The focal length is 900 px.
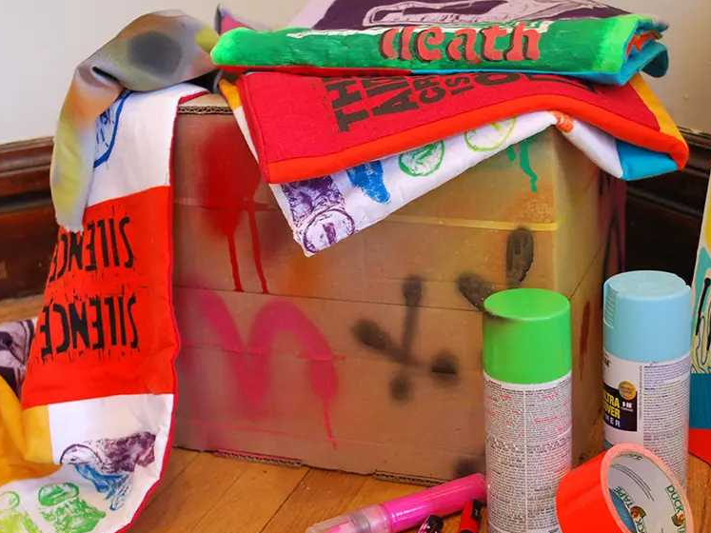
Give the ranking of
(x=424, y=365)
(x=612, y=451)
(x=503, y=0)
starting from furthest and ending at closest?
(x=503, y=0) > (x=424, y=365) > (x=612, y=451)

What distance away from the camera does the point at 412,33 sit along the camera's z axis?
0.76m

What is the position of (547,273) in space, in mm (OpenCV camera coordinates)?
(153, 6, 715)

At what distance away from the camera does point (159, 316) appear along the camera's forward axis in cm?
80

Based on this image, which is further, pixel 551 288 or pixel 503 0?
pixel 503 0

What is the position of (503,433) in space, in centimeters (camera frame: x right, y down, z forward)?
(11, 13, 68)

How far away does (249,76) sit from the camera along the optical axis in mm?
776

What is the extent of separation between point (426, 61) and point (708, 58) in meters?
0.41

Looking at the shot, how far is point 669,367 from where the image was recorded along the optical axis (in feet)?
2.31

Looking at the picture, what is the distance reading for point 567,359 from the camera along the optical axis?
2.22ft

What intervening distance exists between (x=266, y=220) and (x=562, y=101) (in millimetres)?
271

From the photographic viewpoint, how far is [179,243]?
0.83 m

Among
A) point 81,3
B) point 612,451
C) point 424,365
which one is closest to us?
point 612,451

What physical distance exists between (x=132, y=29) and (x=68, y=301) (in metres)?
0.26

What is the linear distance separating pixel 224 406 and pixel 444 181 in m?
0.34

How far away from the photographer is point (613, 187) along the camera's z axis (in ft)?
3.00

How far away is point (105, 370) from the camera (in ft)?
2.74

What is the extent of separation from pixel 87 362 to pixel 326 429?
23cm

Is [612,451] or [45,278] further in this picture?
[45,278]

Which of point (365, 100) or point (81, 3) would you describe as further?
point (81, 3)

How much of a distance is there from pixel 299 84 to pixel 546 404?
1.08 ft

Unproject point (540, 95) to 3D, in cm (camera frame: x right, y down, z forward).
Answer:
(14, -13, 68)

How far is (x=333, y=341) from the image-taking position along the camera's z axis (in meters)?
0.80
